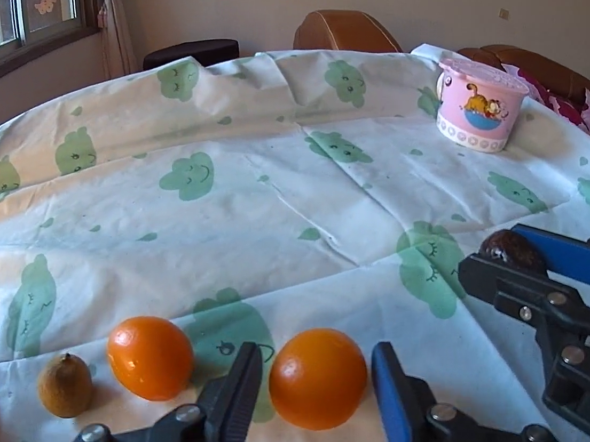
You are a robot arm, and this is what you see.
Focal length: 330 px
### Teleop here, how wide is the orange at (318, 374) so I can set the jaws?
3.4 cm

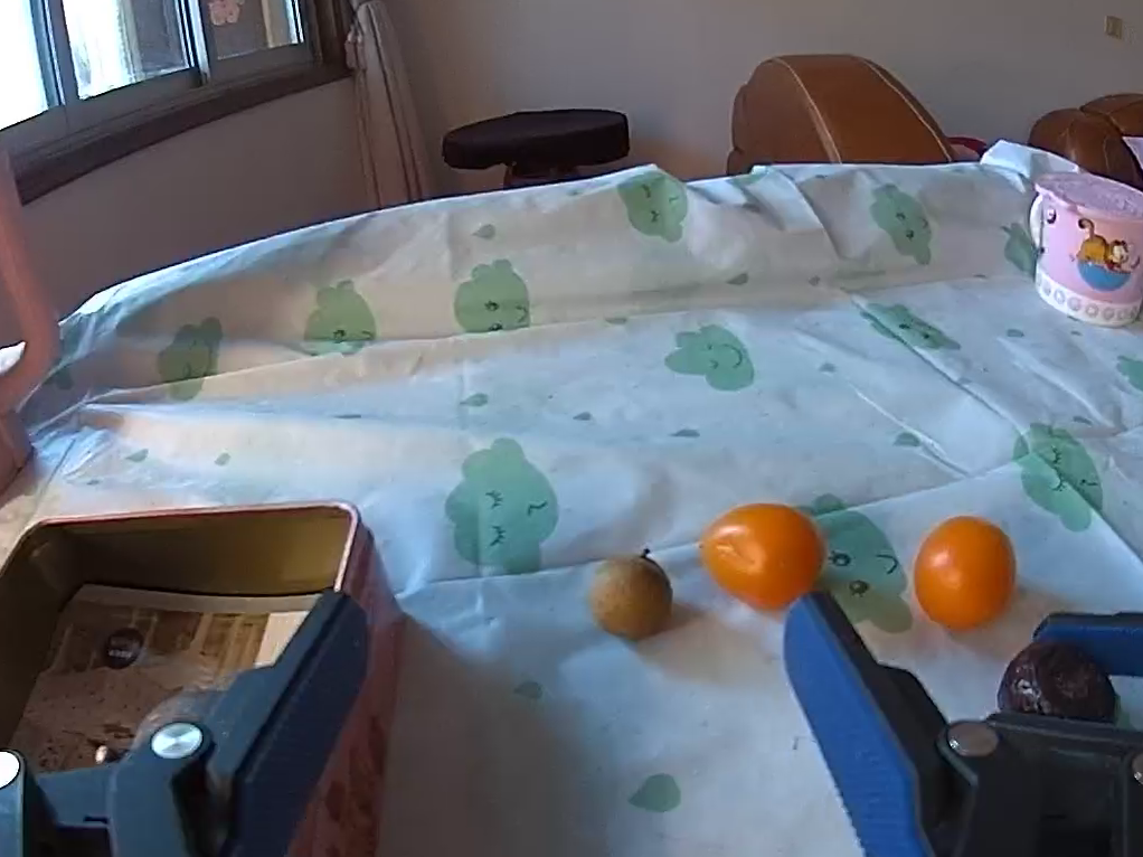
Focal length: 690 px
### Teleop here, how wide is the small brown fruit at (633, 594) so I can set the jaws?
2.6 cm

